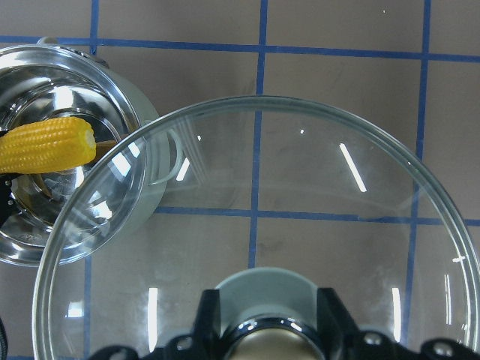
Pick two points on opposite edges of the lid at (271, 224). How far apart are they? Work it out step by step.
Physical size ≈ 22.6 cm
Endpoints: (53, 230), (461, 220)
Apparent size = √((461 - 53)² + (230 - 220)²) = 408 px
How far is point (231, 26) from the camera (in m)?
0.494
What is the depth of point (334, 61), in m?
0.499
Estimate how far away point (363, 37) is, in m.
0.497
